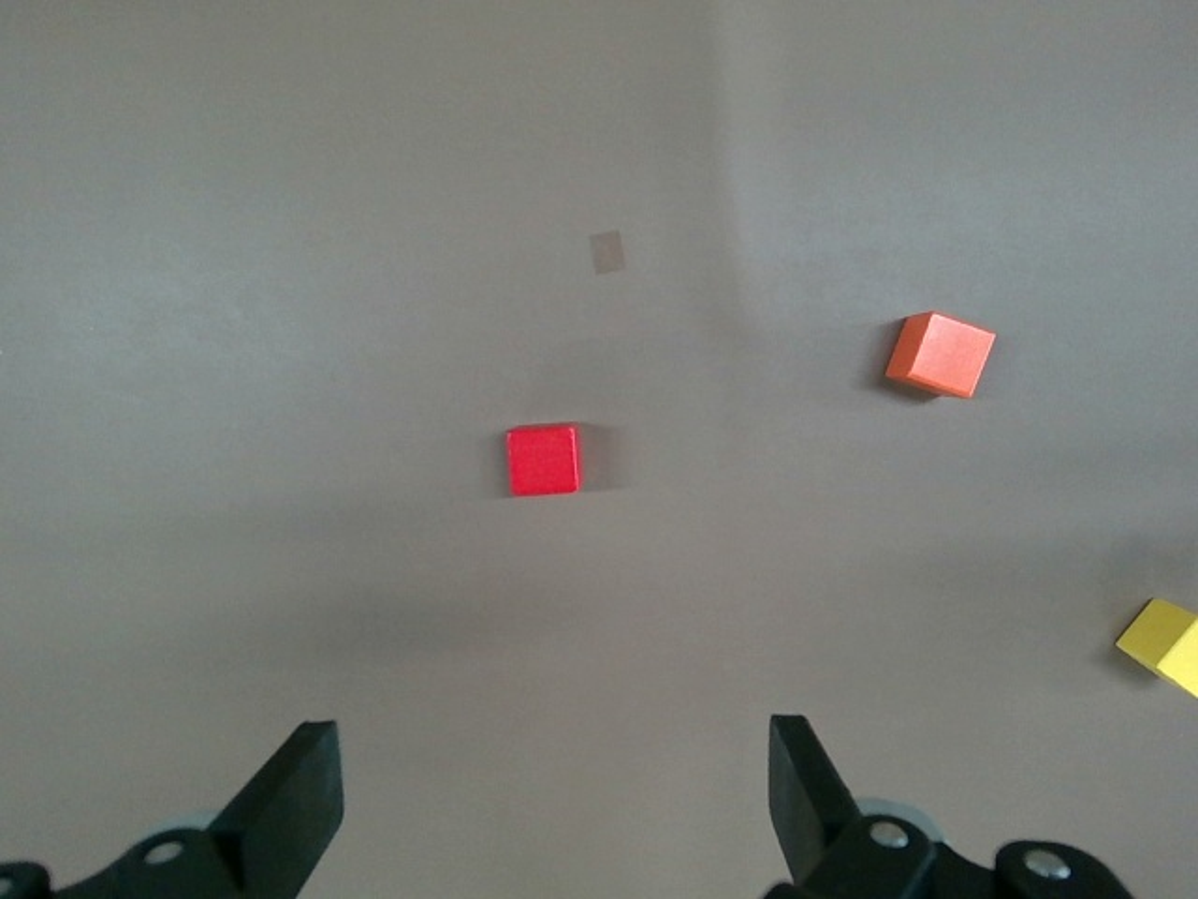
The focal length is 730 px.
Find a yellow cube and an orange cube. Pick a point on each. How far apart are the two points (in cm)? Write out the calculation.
Yellow cube: pixel (1165, 648), depth ~ 54.5 cm
Orange cube: pixel (940, 356), depth ~ 51.5 cm
Offset across the image ~ 28.5 cm
Depth offset = 54.5 - 51.5 = 3.0 cm
Distance = sqrt(offset across the image**2 + depth offset**2) = sqrt(28.5**2 + 3.0**2) = 28.7 cm
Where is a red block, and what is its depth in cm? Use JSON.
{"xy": [541, 459], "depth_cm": 52.8}
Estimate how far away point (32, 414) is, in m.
0.579
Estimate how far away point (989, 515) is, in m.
0.571
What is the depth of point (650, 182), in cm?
54.4
